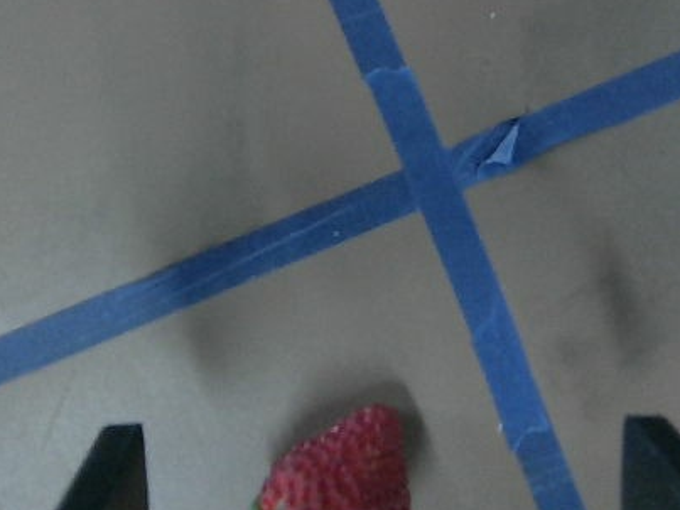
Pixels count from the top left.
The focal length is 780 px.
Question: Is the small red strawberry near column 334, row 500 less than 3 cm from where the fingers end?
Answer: Yes

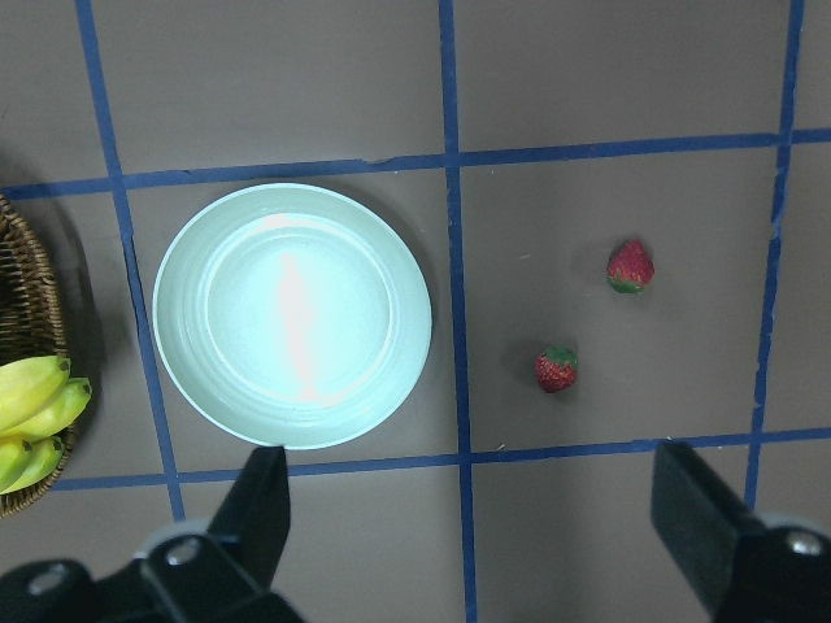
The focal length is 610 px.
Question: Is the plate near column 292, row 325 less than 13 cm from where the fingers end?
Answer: No

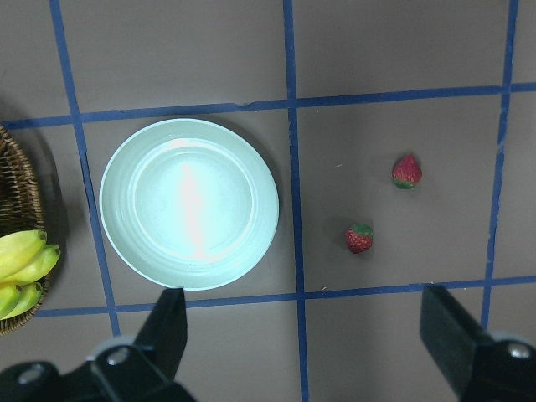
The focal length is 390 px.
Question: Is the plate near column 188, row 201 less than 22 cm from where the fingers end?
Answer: No

